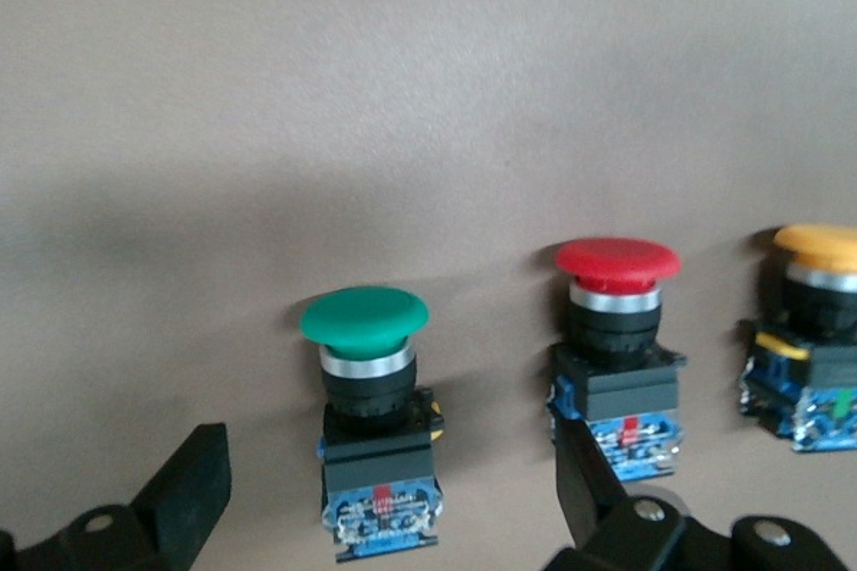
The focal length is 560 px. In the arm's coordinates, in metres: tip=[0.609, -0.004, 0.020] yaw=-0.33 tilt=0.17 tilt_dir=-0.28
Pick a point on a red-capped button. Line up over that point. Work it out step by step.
Red-capped button: pixel (619, 350)
Going straight down, the gripper lands at: (392, 430)
Gap right in the picture ≈ 0.071 m
Gap up in the picture ≈ 0.020 m
Picture right, in the arm's axes = (cos(yaw), sin(yaw)) = (cos(-0.33), sin(-0.33)) = (0.946, -0.324)
Picture up, in the arm's axes = (-sin(yaw), cos(yaw)) = (0.324, 0.946)
Move = gap right × picture right + gap up × picture up = 0.071 × (0.946, -0.324) + 0.020 × (0.324, 0.946) = (0.074, -0.004) m
Target = tip + move = (0.609, -0.004) + (0.074, -0.004) = (0.683, -0.008) m
Distance to move = √(0.074² + (-0.004)²) = 0.074 m
Lined up already (within 0.02 m)? 0.074 ≥ 0.02, so no
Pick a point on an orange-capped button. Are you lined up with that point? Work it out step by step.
Orange-capped button: pixel (824, 334)
Going straight down, the gripper lands at: (392, 430)
Gap right in the picture ≈ 0.152 m
Gap up in the picture ≈ 0.018 m
Picture right, in the arm's axes = (cos(yaw), sin(yaw)) = (cos(-0.33), sin(-0.33)) = (0.946, -0.324)
Picture up, in the arm's axes = (-sin(yaw), cos(yaw)) = (0.324, 0.946)
Move = gap right × picture right + gap up × picture up = 0.152 × (0.946, -0.324) + 0.018 × (0.324, 0.946) = (0.150, -0.032) m
Target = tip + move = (0.609, -0.004) + (0.150, -0.032) = (0.759, -0.036) m
Distance to move = √(0.150² + (-0.032)²) = 0.153 m
Lined up (within 0.02 m)? 0.153 ≥ 0.02, so no
